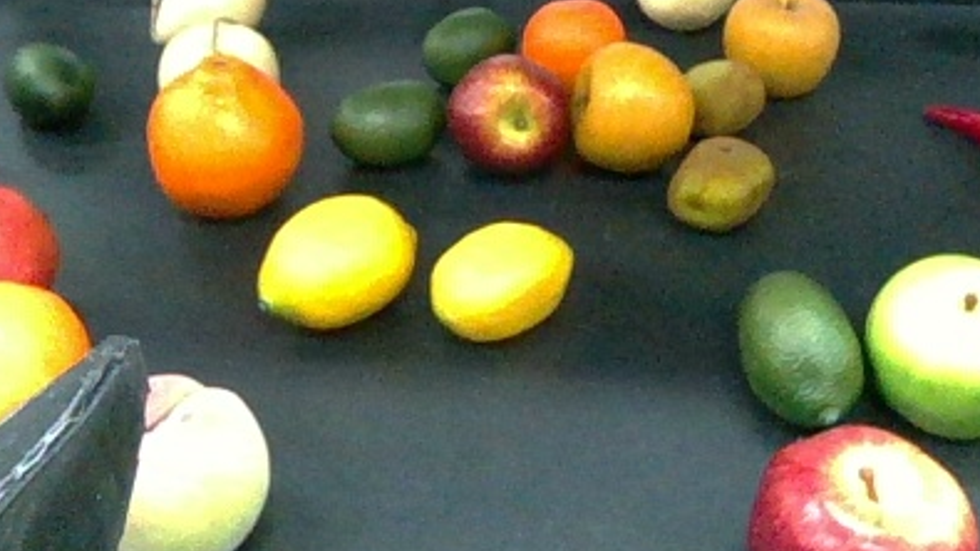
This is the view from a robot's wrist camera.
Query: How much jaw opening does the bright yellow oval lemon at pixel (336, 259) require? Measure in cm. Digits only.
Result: 9
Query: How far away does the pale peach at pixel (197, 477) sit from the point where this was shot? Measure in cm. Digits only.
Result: 39
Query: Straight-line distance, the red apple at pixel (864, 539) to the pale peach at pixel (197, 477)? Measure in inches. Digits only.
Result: 10
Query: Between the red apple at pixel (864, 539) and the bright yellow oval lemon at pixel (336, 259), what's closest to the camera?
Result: red apple
